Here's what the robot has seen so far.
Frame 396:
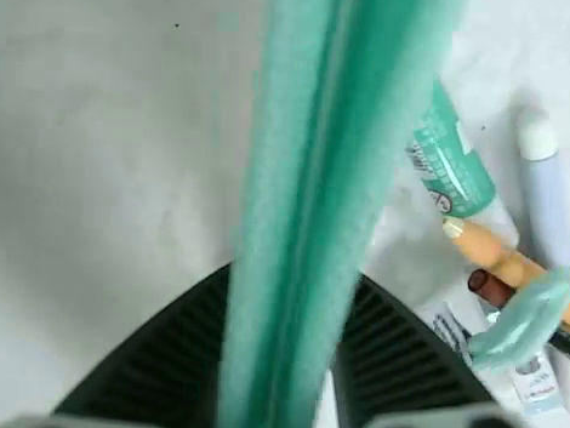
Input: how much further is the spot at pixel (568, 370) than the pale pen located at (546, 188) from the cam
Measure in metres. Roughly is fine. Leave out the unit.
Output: 0.04
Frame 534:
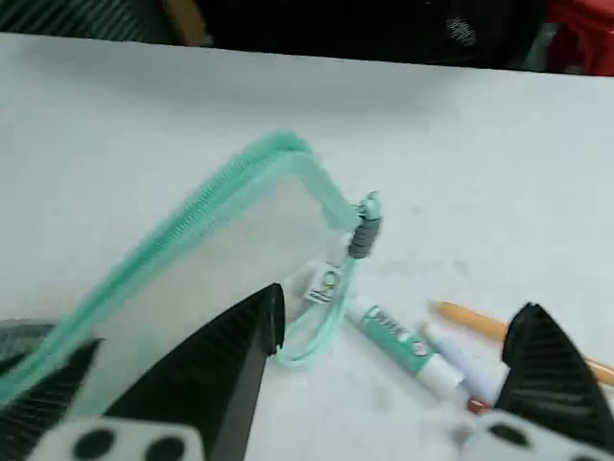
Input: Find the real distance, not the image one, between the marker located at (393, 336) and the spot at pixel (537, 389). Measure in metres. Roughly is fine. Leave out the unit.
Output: 0.21
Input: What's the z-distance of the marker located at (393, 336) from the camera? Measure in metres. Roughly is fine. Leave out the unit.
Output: 0.29
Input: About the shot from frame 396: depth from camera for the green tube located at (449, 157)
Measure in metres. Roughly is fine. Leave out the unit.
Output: 0.18
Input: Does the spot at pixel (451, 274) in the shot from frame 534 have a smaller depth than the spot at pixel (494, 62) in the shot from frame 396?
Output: No
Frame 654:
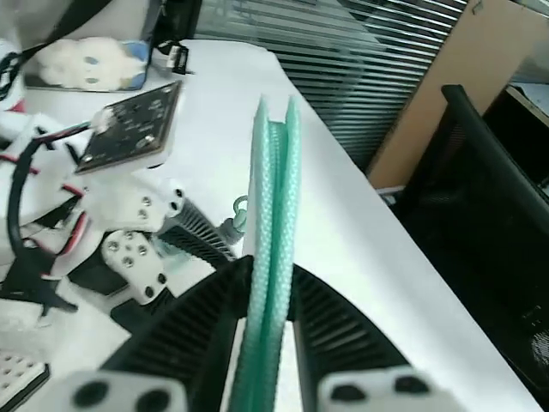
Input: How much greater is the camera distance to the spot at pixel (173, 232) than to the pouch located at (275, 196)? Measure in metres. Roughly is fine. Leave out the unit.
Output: 0.12
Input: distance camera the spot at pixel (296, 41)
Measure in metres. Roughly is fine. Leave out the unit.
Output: 1.01
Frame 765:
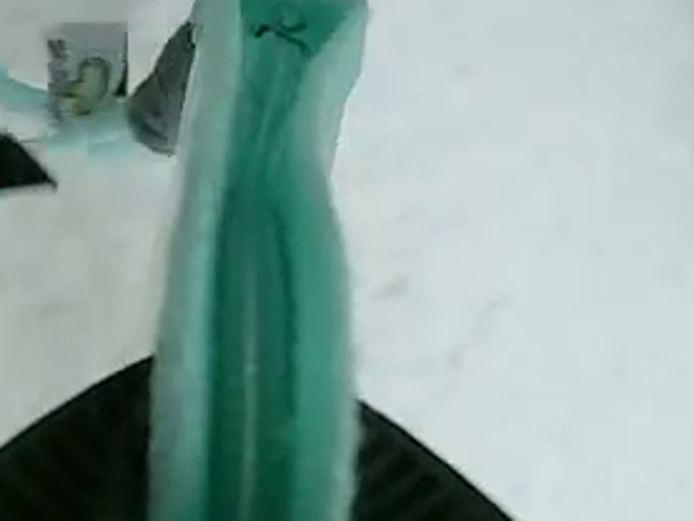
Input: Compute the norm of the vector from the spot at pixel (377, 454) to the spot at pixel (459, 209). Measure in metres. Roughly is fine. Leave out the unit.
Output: 0.26
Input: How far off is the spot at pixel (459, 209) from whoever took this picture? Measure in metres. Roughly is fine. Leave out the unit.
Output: 0.38
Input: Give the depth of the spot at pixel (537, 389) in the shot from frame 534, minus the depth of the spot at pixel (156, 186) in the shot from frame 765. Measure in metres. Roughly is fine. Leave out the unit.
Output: -0.24
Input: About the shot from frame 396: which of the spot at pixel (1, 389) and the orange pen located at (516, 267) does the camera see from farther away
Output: spot at pixel (1, 389)
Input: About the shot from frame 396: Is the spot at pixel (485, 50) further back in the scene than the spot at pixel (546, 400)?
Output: No
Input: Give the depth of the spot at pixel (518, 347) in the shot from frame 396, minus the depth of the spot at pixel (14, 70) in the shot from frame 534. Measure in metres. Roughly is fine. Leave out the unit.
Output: -0.32
